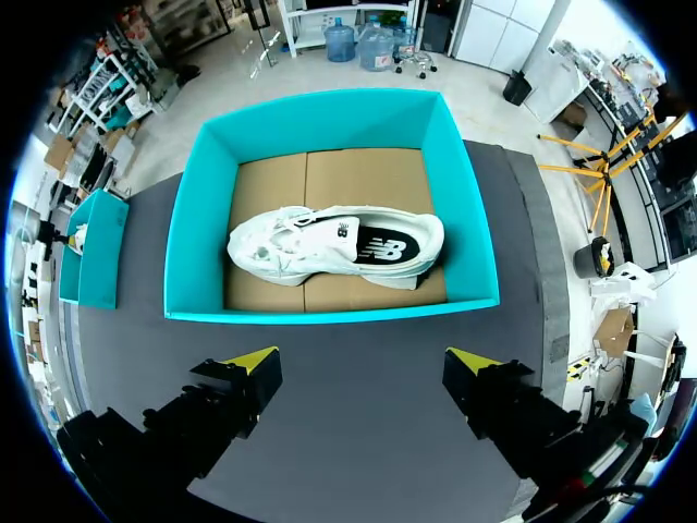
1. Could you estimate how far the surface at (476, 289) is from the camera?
23.1 cm from the camera.
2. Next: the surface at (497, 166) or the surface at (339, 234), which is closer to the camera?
Should be the surface at (339, 234).
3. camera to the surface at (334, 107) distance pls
Roughly 27.1 cm from the viewpoint.
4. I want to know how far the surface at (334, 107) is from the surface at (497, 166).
The distance is about 33.7 cm.
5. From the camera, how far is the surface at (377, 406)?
It's about 30.4 cm away.
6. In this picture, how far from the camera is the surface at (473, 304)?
Its depth is about 19.4 cm.
